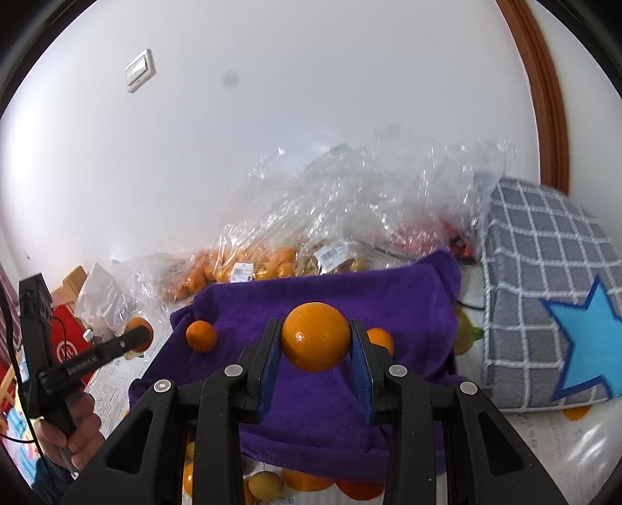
1. How far back from the lens is the spot at x=154, y=374 in meters?
About 0.227 metres
2. What is the Euclidean distance between the spot at x=154, y=374 and the spot at x=338, y=448 in meters?
About 0.233 metres
3. Report the depth value at the spot at x=338, y=448. Answer in meters.
About 0.146 metres
4. Give the depth of the spot at x=479, y=271 relative to the camera. Answer in meters.
About 0.262 metres
5. Give the depth of the spot at x=473, y=134 relative to the camera. Answer in meters.
About 0.321 metres
